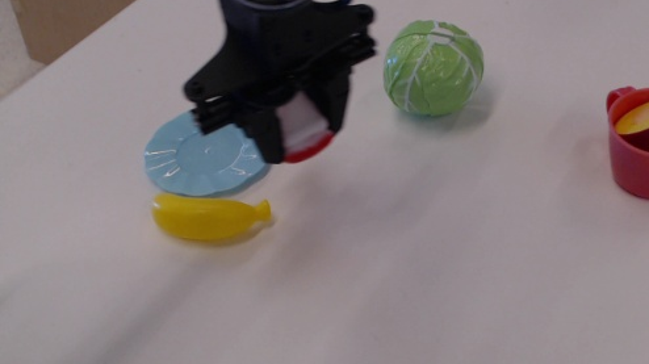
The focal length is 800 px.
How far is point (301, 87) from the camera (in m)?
0.404
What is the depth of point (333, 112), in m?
0.420
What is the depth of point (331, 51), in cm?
39.7
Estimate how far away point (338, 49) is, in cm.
39.8
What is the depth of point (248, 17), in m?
0.357
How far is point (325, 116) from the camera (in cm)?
43.5
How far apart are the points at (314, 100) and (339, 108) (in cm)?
2.3
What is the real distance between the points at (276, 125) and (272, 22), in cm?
6.4
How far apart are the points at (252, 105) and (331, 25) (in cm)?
5.6
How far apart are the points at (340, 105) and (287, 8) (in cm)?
9.0
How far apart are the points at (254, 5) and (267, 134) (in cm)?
8.1
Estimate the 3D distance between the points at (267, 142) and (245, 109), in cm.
2.9
